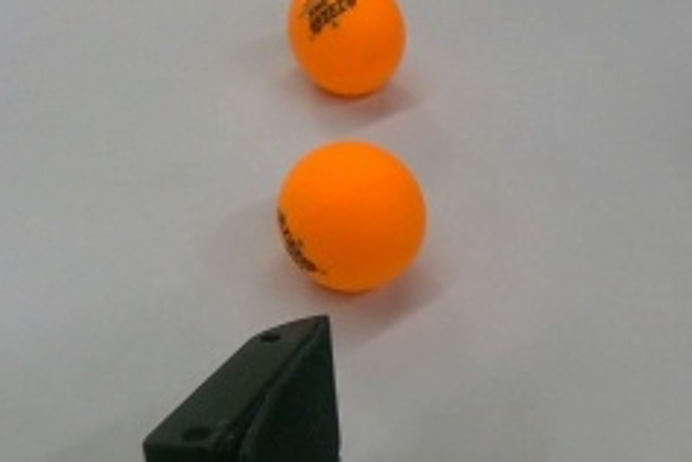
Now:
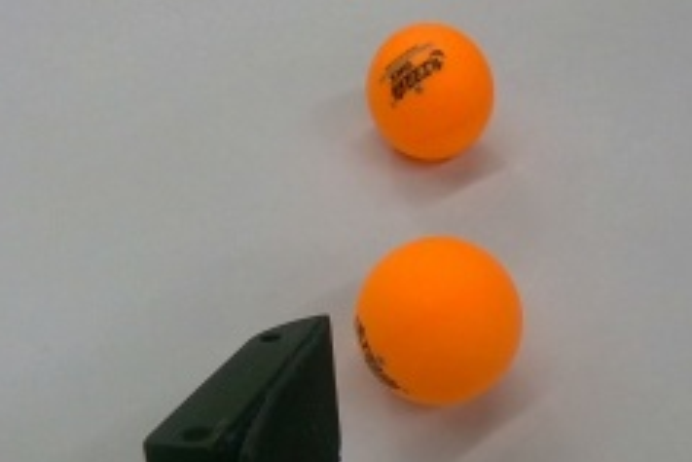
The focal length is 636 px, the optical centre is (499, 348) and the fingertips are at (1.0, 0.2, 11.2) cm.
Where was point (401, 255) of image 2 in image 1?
[319, 155]
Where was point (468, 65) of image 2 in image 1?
[380, 4]
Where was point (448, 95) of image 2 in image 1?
[362, 30]
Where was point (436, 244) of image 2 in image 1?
[351, 147]
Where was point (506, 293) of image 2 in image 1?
[412, 190]
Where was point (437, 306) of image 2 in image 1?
[350, 195]
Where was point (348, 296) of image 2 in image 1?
[273, 194]
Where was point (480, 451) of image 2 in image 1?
[393, 336]
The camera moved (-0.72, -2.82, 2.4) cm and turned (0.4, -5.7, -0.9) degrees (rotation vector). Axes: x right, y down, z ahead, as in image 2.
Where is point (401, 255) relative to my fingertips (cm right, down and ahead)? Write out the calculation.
Same point in image 1: (319, 155)
Lens distortion: small
Corrected for the turn = (319, 155) rotated by (-0.4, 5.7, 0.9) degrees = (389, 162)
Disparity in y = 162 − 255 = -93 px
Pixels from centre = 162 − 348 = -186 px
Depth = (focal length × move down − pixels from centre × move ahead) / disparity = (636 × (-2.82) − (-186) × 2.4) / (-93) = (-1793.52 − (-446.4)) / (-93) = -1347.12 / (-93) = 14.5 cm
Right of the camera = (x − centre x) × depth / focal length = (401 − 499) × 14.5 / 636 = -2.2 cm
Down from the camera = (y − centre y) × depth / focal length = (255 − 348) × 14.5 / 636 = -2.1 cm
From the fingertips = (right, down, depth) − fingertips = (-2.2, -2.1, 14.5) − (1.0, 0.2, 11.2) = (-3.2, -2.3, 3.3) cm
Between the fingers? no
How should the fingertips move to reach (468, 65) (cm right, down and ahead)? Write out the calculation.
Same point in image 1: (380, 4)
Lens distortion: small
Corrected for the turn = (380, 4) rotated by (-0.4, 5.7, 0.9) degrees = (450, 13)
Disparity in y = 13 − 65 = -52 px
Pixels from centre = 13 − 348 = -335 px
Depth = (focal length × move down − pixels from centre × move ahead) / disparity = (636 × (-2.82) − (-335) × 2.4) / (-52) = (-1793.52 − (-804)) / (-52) = -989.52 / (-52) = 19.0 cm
Right of the camera = (x − centre x) × depth / focal length = (468 − 499) × 19.0 / 636 = -0.9 cm
Down from the camera = (y − centre y) × depth / focal length = (65 − 348) × 19.0 / 636 = -8.5 cm
From the fingertips = (right, down, depth) − fingertips = (-0.9, -8.5, 19.0) − (1.0, 0.2, 11.2) = (-1.9, -8.7, 7.8) cm
Between the fingers? no
